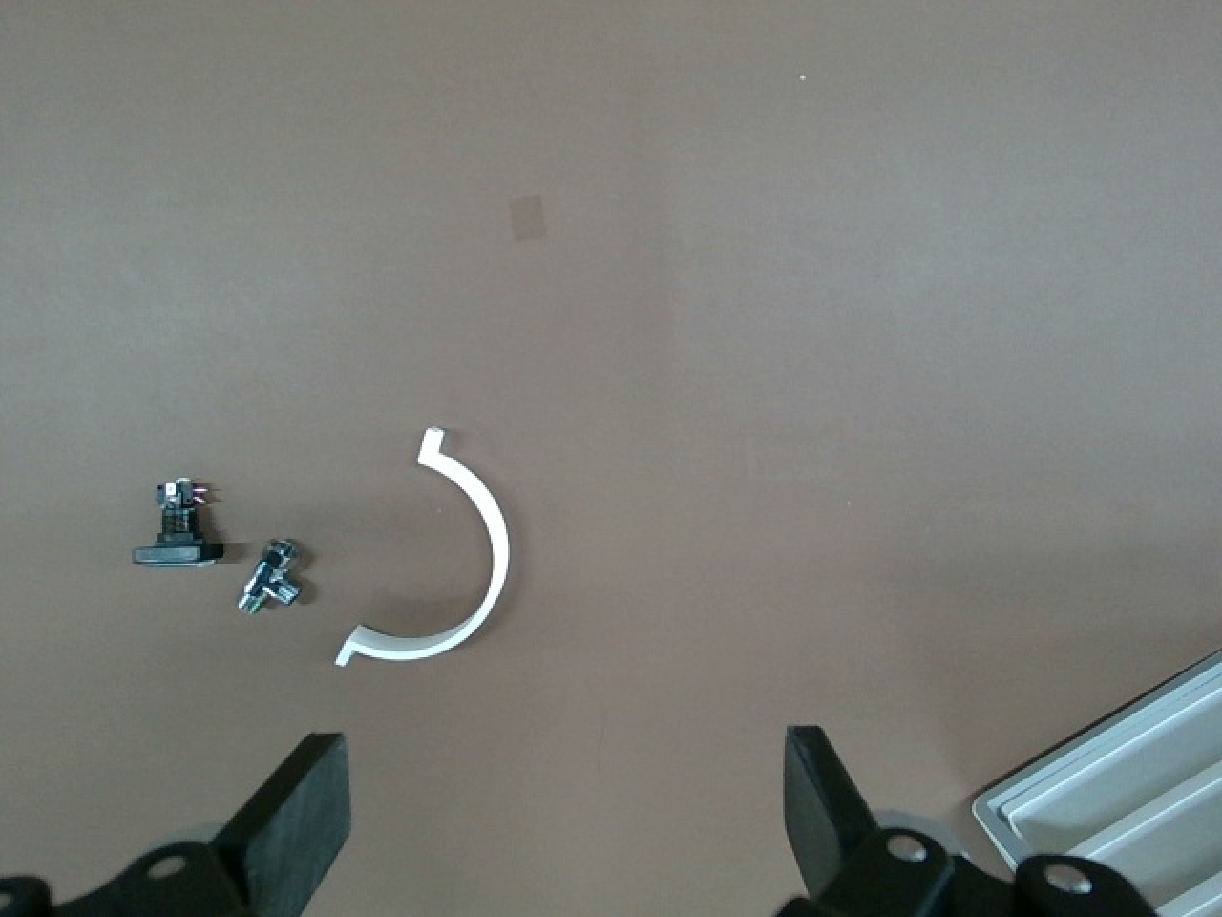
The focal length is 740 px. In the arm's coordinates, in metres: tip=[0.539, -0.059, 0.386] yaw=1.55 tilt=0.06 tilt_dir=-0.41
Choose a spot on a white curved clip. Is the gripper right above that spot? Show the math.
White curved clip: at (375, 644)
Going straight down, the gripper lands at: (616, 474)
Offset right in the picture ≈ -0.184 m
Offset up in the picture ≈ -0.125 m
Picture right, in the arm's axes = (cos(yaw), sin(yaw)) = (cos(1.55), sin(1.55)) = (0.021, 1.000)
Picture up, in the arm's axes = (-sin(yaw), cos(yaw)) = (-1.000, 0.021)
Move = offset right × picture right + offset up × picture up = -0.184 × (0.021, 1.000) + (-0.125) × (-1.000, 0.021) = (0.121, -0.187) m
Goal = tip + move = (0.539, -0.059) + (0.121, -0.187) = (0.660, -0.246) m
Length of the move = √(0.121² + (-0.187)²) = 0.223 m
Lined up (within 0.02 m)? 0.223 ≥ 0.02, so no
